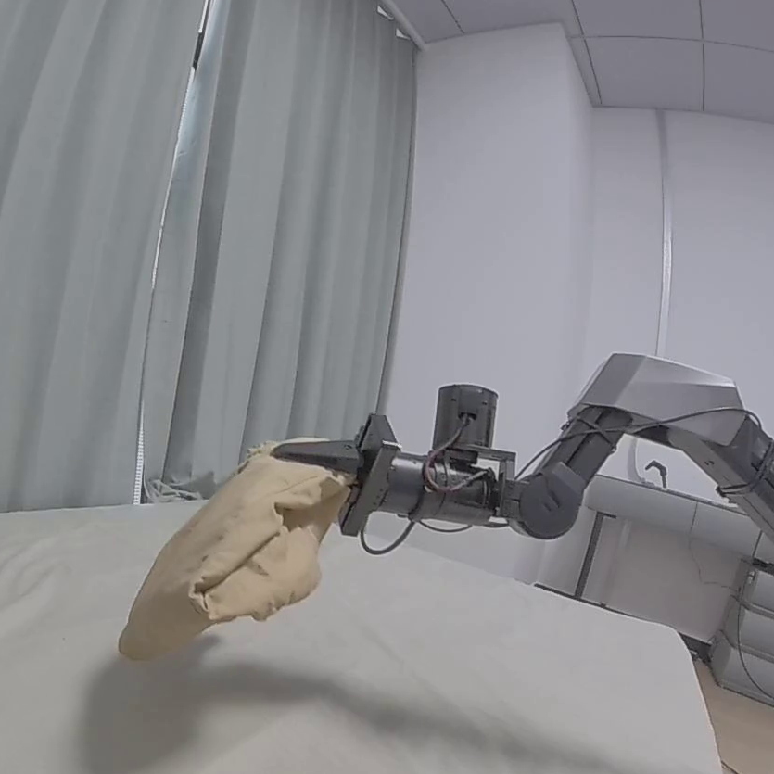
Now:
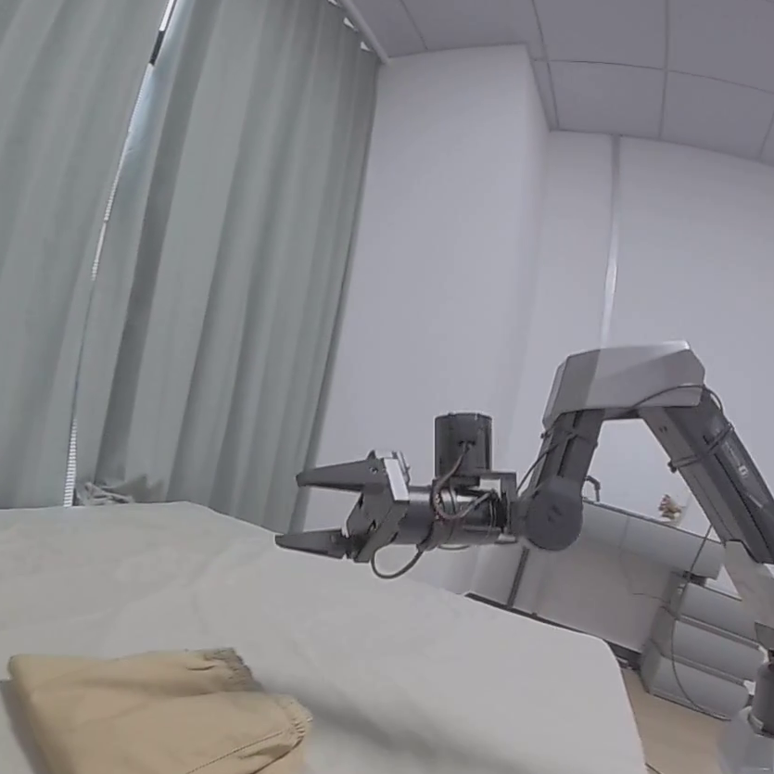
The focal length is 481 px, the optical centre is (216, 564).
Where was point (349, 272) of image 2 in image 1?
[403, 262]
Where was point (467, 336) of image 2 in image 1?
[526, 321]
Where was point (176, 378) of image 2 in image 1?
[239, 376]
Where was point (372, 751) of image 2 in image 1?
[455, 734]
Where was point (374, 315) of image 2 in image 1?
[430, 304]
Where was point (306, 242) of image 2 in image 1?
[359, 234]
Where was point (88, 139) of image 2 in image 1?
[140, 145]
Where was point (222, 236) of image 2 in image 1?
[276, 233]
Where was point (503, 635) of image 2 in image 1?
[576, 625]
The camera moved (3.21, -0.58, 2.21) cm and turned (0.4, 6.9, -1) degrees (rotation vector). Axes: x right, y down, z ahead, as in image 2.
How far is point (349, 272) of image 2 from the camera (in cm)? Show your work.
Same point in image 1: (403, 262)
Lens distortion: too large to triangulate
Estimated depth ≈ 208.7 cm
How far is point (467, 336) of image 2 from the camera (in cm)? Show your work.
Same point in image 1: (526, 321)
Lens distortion: too large to triangulate
Estimated depth ≈ 185.6 cm
